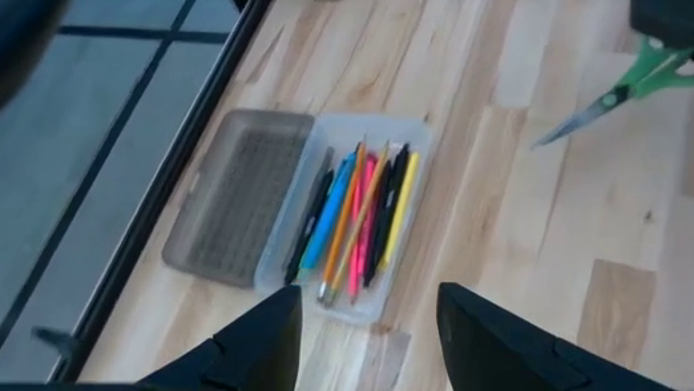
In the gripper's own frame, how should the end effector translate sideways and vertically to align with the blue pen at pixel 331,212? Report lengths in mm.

Move the gripper 13 millimeters to the left and 83 millimeters down.

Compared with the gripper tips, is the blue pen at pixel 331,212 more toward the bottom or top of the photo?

The blue pen at pixel 331,212 is closer to the top edge than the gripper tips.

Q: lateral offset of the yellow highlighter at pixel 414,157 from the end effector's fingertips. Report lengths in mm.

Close to 75 millimeters to the right.

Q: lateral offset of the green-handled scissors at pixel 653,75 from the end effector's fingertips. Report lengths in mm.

Close to 261 millimeters to the right.

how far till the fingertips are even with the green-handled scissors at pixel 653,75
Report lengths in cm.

Approximately 29.0 centimeters.

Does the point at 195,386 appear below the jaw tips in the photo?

Yes.

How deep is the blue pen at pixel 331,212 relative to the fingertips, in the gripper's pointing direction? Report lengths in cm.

Approx. 34.1 centimeters.

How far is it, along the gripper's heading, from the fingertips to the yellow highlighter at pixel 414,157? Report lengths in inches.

About 14.3 inches, forward only.

